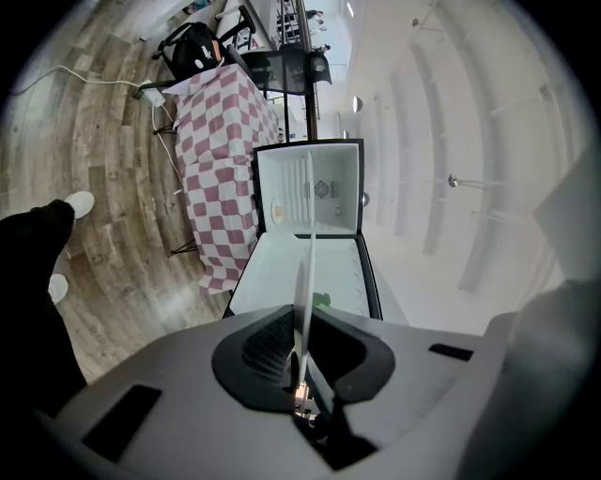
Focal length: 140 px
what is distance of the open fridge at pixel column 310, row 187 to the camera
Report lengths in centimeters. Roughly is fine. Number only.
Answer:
70
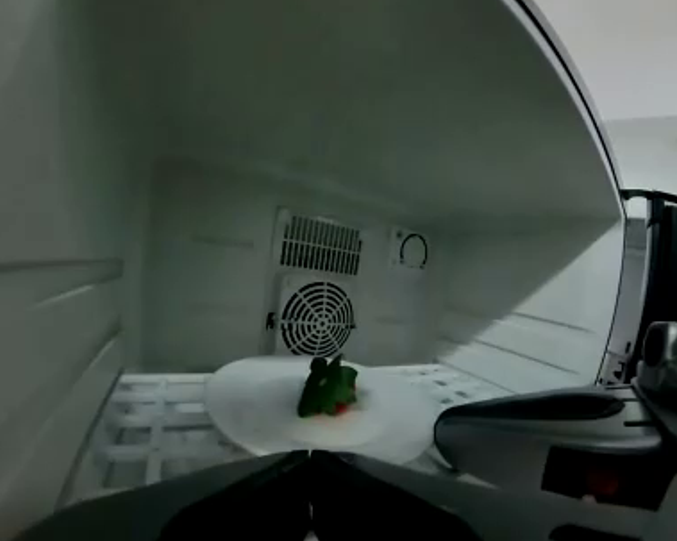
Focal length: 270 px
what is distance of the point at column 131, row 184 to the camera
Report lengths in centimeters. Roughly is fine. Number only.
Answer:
14
